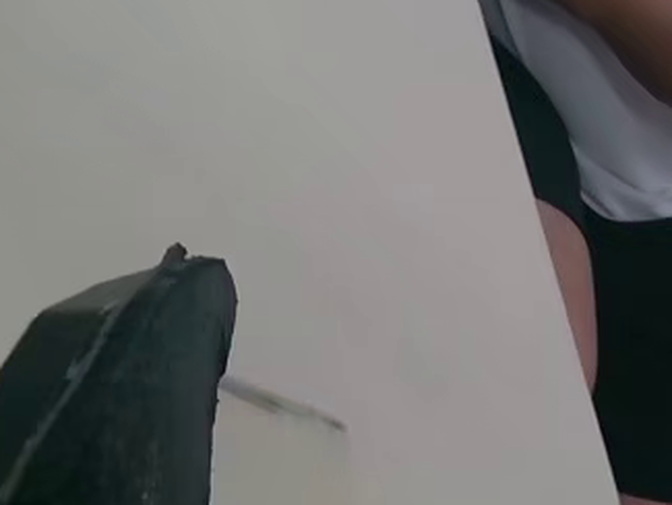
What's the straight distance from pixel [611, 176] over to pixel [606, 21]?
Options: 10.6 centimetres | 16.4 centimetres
16.4 centimetres
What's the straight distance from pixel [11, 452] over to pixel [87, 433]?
0.6 centimetres
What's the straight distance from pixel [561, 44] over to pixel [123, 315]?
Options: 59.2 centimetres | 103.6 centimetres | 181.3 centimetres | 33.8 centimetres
59.2 centimetres
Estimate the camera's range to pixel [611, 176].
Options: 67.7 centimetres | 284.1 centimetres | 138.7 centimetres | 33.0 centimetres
67.7 centimetres
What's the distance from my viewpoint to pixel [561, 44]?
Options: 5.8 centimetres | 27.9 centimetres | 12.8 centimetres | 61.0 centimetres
61.0 centimetres
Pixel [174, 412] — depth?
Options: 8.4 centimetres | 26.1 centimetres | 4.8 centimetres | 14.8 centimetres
8.4 centimetres
